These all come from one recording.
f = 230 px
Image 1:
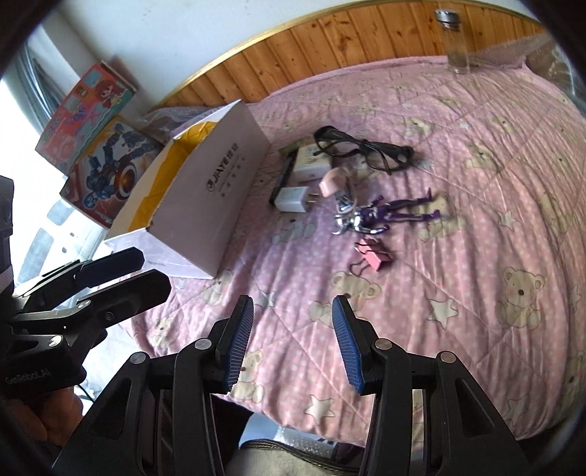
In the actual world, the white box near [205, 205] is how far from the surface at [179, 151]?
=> 0.306 meters
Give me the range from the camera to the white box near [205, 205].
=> 0.287 meters
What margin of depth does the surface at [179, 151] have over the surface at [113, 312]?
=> 0.396 meters
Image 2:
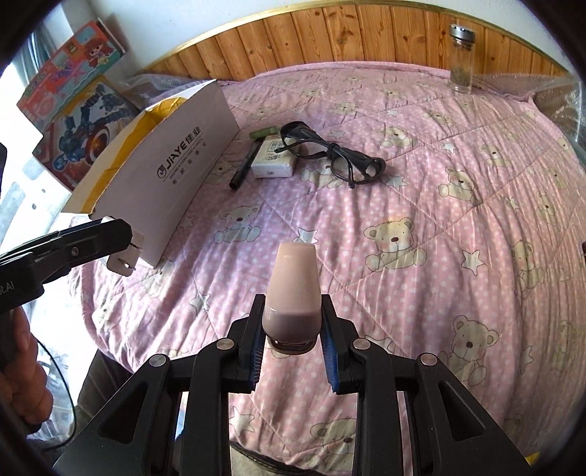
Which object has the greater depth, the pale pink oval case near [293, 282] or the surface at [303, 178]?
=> The surface at [303, 178]
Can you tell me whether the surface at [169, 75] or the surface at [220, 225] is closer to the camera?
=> The surface at [220, 225]
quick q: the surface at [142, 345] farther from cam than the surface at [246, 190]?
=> No
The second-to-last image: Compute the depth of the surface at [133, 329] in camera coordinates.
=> 0.306 meters
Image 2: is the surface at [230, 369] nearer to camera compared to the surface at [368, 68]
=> Yes
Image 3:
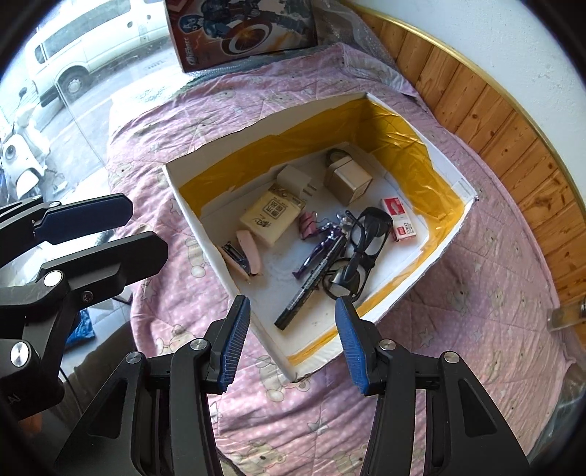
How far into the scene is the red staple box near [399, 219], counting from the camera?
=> 0.311 meters
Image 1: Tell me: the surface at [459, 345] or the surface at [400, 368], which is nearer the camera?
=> The surface at [400, 368]
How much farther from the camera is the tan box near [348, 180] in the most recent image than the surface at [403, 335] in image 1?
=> 0.132 meters
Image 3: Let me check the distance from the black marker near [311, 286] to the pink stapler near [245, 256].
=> 0.086 meters
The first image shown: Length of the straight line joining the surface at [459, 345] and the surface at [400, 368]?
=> 0.126 meters
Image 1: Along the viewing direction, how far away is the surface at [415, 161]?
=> 0.251 meters
